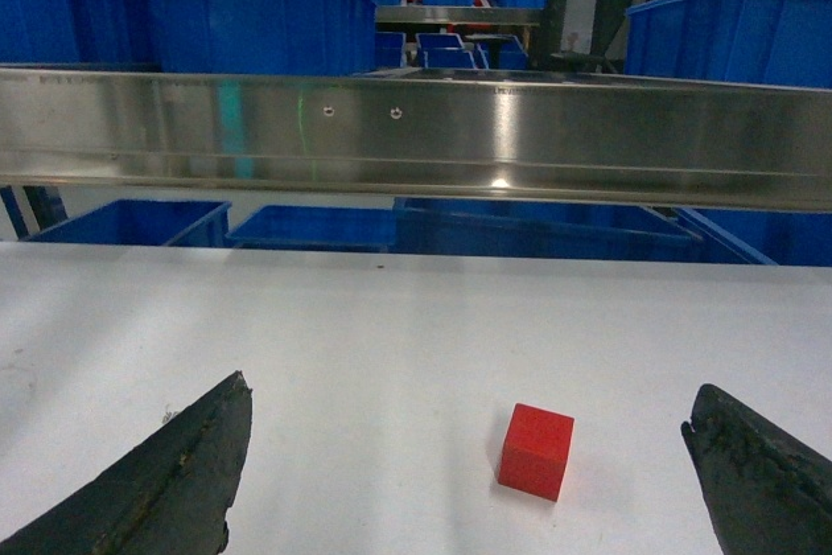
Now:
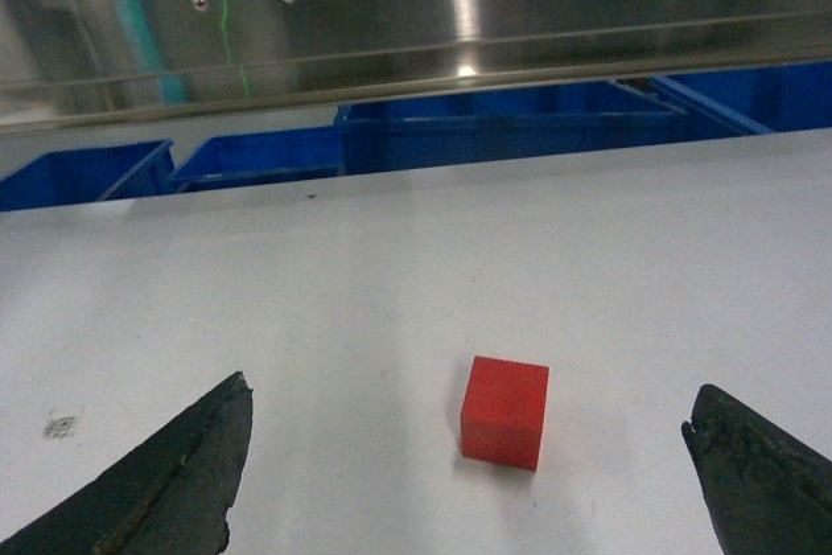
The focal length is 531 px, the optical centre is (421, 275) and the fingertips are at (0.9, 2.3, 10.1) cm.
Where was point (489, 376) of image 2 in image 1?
[526, 418]
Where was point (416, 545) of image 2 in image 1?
[458, 543]
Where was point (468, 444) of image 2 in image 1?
[503, 472]
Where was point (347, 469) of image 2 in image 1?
[404, 482]
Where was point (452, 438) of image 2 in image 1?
[490, 468]
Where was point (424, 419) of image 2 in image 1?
[467, 451]
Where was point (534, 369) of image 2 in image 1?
[562, 418]
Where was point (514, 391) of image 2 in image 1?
[545, 432]
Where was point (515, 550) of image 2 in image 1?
out of view
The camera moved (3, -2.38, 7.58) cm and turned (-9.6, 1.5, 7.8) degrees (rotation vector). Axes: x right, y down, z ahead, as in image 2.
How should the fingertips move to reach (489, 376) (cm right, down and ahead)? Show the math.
In image 1: (526, 418)
Lens distortion: small
Corrected for the turn = (526, 418) rotated by (9.6, -1.5, -7.8) degrees = (521, 312)
Disparity in y = 312 − 376 = -64 px
Pixels from centre = 312 − 275 = 37 px
Depth = (focal length × move down − pixels from centre × move ahead) ÷ disparity = (531 × (-2.38) − 37 × 7.58) ÷ (-64) = (-1263.78 − 280.46) ÷ (-64) = -1544.24 ÷ (-64) = 24.1 cm
Right of the camera = (x − centre x) × depth ÷ focal length = (489 − 421) × 24.1 ÷ 531 = 3.1 cm
Down from the camera = (y − centre y) × depth ÷ focal length = (376 − 275) × 24.1 ÷ 531 = 4.6 cm
From the fingertips = (right, down, depth) − fingertips = (3.1, 4.6, 24.1) − (0.9, 2.3, 10.1) = (2.2, 2.3, 14.0) cm
If I closed now, would that point be between the fingertips? no
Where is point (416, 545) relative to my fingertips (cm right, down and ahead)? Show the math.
In image 1: (458, 543)
Lens distortion: small
Corrected for the turn = (458, 543) rotated by (9.6, -1.5, -7.8) degrees = (470, 433)
Disparity in y = 433 − 545 = -112 px
Pixels from centre = 433 − 275 = 158 px
Depth = (focal length × move down − pixels from centre × move ahead) ÷ disparity = (531 × (-2.38) − 158 × 7.58) ÷ (-112) = (-1263.78 − 1197.64) ÷ (-112) = -2461.42 ÷ (-112) = 22.0 cm
Right of the camera = (x − centre x) × depth ÷ focal length = (416 − 421) × 22.0 ÷ 531 = -0.2 cm
Down from the camera = (y − centre y) × depth ÷ focal length = (545 − 275) × 22.0 ÷ 531 = 11.2 cm
From the fingertips = (right, down, depth) − fingertips = (-0.2, 11.2, 22.0) − (0.9, 2.3, 10.1) = (-1.1, 8.9, 11.9) cm
If I closed now, would that point be between the fingertips? no
